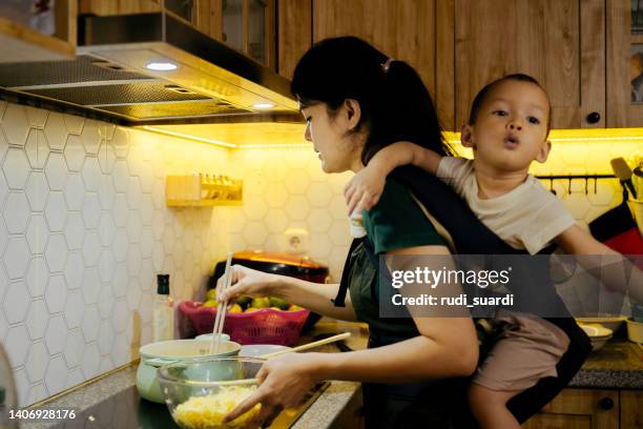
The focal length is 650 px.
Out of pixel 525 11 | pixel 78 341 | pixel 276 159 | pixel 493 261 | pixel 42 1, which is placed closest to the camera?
pixel 42 1

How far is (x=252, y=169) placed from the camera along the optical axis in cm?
257

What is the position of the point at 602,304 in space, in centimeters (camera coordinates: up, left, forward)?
(-31, -95, 222)

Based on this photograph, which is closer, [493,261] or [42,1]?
[42,1]

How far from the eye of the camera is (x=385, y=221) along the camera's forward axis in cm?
107

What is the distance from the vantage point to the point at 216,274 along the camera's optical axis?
2.40 meters

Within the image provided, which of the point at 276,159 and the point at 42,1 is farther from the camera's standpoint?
the point at 276,159

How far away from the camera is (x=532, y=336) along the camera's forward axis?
1.21m

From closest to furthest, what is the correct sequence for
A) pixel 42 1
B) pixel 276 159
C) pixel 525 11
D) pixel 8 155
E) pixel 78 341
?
1. pixel 42 1
2. pixel 8 155
3. pixel 78 341
4. pixel 525 11
5. pixel 276 159

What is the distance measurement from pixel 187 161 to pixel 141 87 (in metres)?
0.88

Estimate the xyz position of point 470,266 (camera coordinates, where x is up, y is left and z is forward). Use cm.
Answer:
(-9, -26, 116)

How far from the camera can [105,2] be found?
3.44ft

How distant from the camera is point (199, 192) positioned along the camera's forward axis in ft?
6.73

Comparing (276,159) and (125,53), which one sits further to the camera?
(276,159)

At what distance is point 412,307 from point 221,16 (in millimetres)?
805

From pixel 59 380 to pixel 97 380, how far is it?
5.6 inches

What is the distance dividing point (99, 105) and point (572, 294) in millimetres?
1688

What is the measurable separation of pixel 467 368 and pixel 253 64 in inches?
30.5

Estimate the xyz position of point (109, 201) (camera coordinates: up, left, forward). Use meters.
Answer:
(0.04, 0.58, 1.78)

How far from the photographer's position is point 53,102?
1543 mm

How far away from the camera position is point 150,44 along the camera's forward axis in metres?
1.04

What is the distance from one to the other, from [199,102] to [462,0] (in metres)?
0.91

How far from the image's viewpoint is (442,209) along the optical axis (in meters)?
1.13
